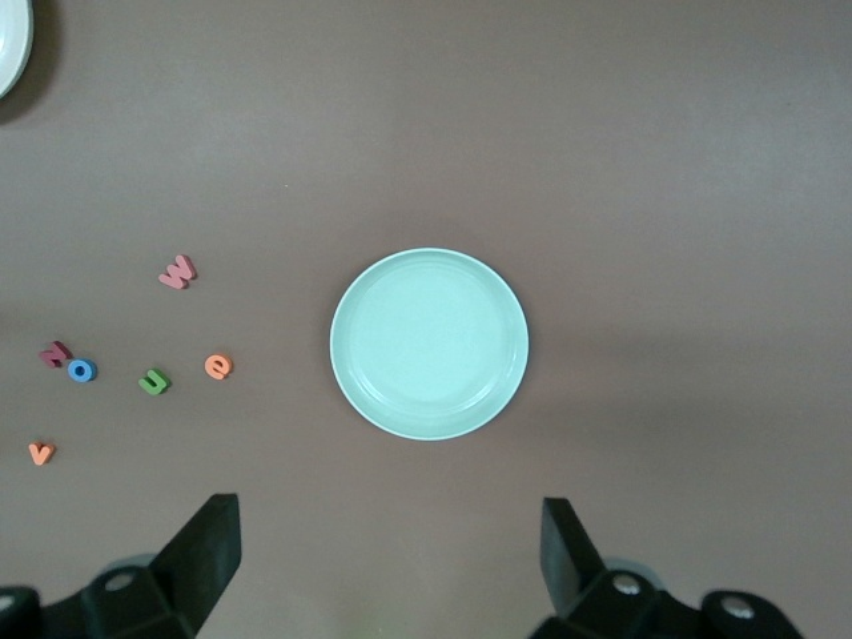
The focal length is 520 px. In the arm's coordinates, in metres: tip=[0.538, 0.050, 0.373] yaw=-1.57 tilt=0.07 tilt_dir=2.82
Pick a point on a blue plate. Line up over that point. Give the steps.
Blue plate: pixel (430, 338)
Going straight down, the gripper lands at: (423, 313)
Offset right in the picture ≈ 0.007 m
Offset up in the picture ≈ -0.026 m
Picture right, in the arm's axes = (cos(yaw), sin(yaw)) = (cos(-1.57), sin(-1.57)) = (0.001, -1.000)
Picture up, in the arm's axes = (-sin(yaw), cos(yaw)) = (1.000, 0.001)
Move = offset right · picture right + offset up · picture up = 0.007 · (0.001, -1.000) + (-0.026) · (1.000, 0.001) = (-0.026, -0.007) m
New position = tip + move = (0.538, 0.050) + (-0.026, -0.007) = (0.512, 0.043) m
Distance to move = √((-0.026)² + (-0.007)²) = 0.027 m
Lined up to begin with (within 0.02 m)? 0.027 ≥ 0.02, so no
